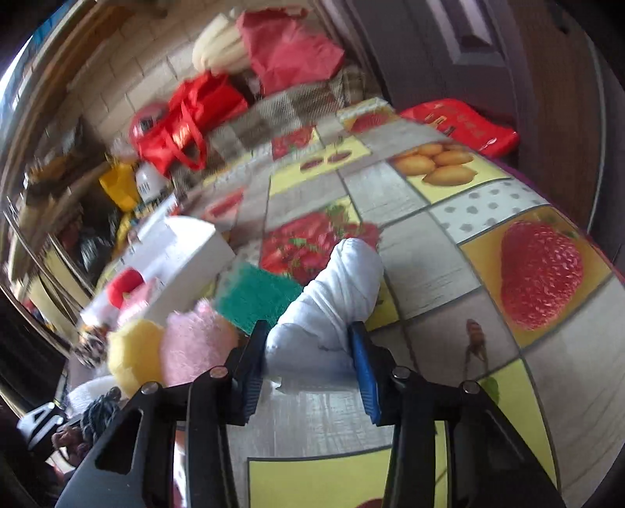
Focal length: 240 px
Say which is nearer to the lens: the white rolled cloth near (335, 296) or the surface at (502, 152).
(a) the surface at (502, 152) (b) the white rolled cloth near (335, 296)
b
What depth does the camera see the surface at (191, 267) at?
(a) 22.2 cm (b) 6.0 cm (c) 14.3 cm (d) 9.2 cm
a
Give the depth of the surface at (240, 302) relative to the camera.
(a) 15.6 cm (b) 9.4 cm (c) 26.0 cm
a
